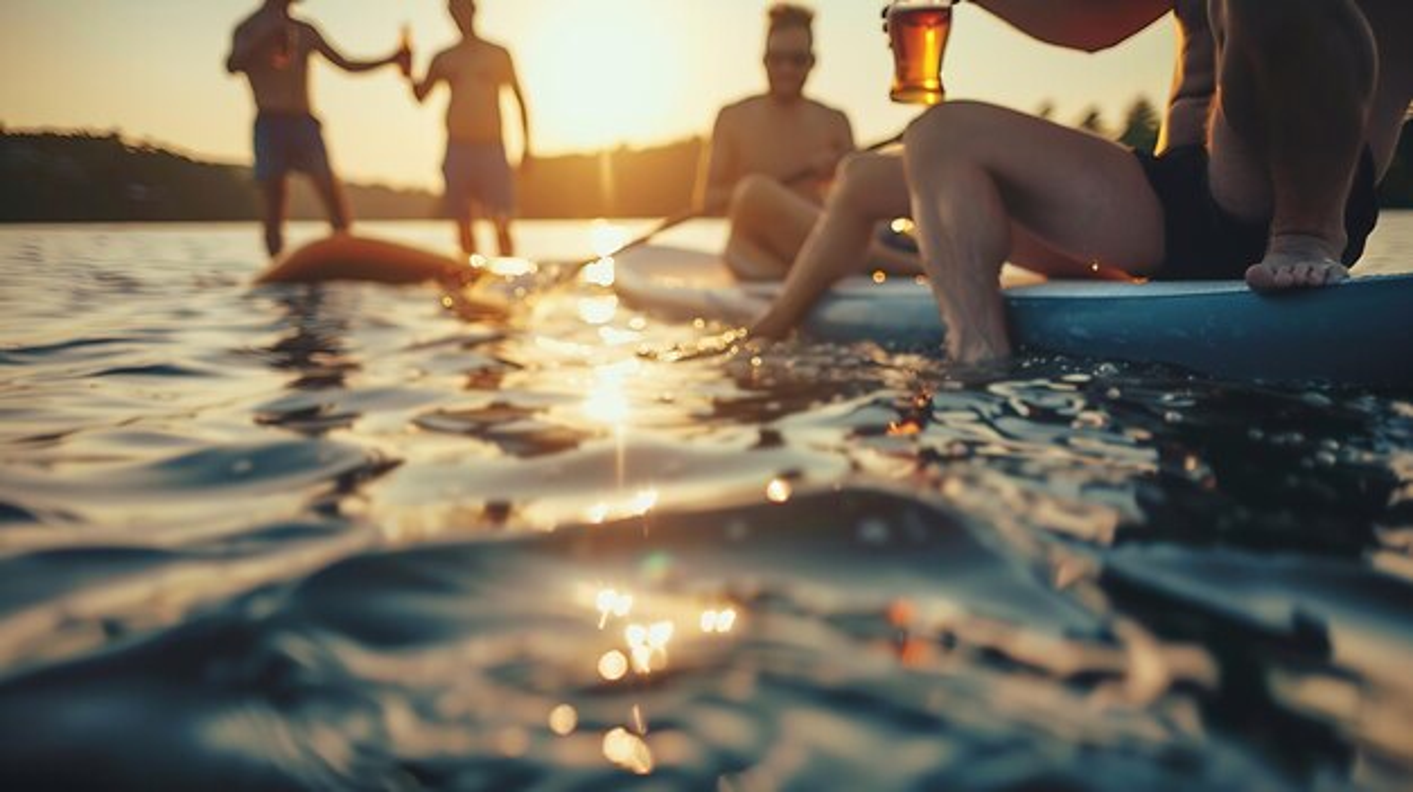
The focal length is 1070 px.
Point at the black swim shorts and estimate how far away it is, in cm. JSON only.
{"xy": [1224, 231], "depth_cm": 136.9}
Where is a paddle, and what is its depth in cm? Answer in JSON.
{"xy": [694, 215], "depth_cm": 261.6}
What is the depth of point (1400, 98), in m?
1.252
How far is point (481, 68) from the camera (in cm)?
390.1
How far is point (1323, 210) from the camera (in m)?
1.207
